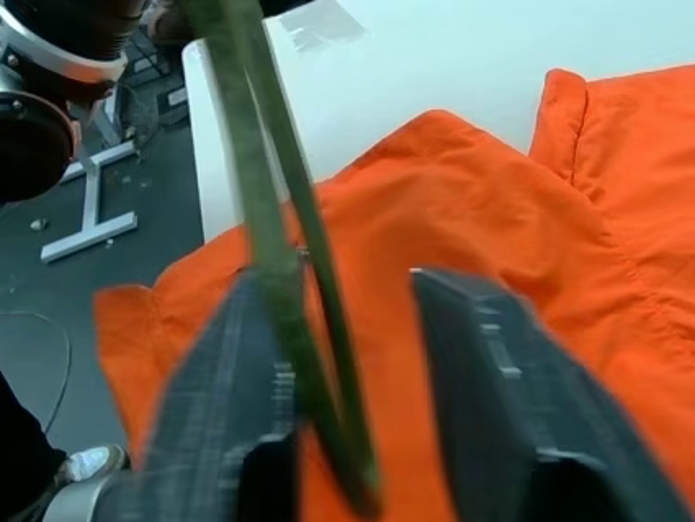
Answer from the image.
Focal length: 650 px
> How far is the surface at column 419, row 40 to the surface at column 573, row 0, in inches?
4.8 inches
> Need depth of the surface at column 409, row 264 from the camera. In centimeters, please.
30.9 centimeters
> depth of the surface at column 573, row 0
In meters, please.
0.502 meters
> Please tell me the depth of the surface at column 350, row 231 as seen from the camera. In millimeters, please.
338 millimeters
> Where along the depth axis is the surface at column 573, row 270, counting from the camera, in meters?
0.282 meters
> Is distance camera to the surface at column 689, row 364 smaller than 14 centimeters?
No
